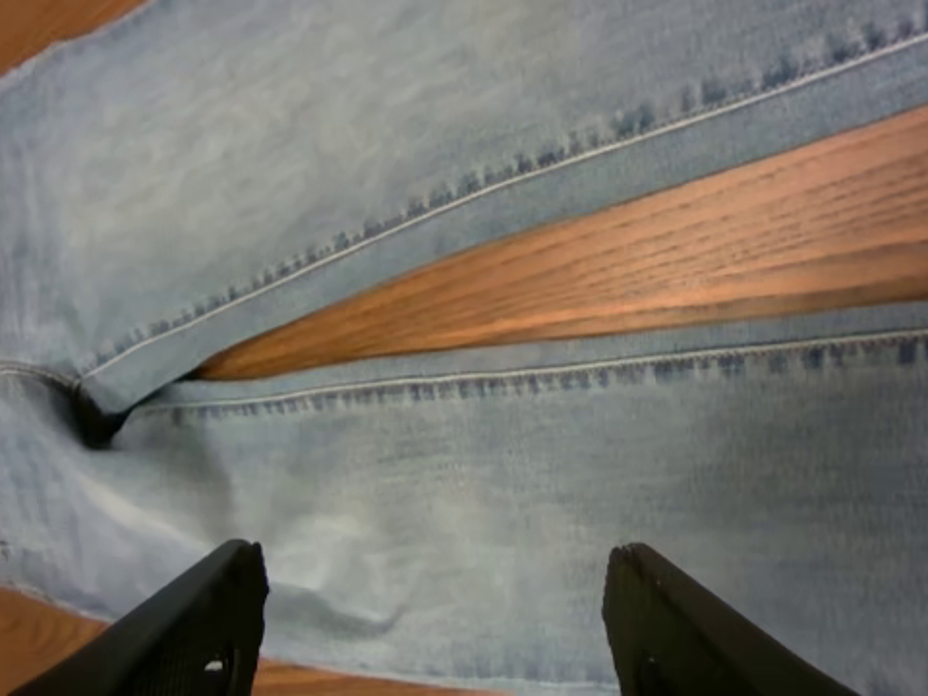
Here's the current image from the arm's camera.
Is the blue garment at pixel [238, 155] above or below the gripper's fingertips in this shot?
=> Above
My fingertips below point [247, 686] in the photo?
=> No
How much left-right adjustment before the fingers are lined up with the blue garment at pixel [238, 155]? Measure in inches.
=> 4.4in to the left
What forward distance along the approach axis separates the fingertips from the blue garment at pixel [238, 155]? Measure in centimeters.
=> About 29.2cm
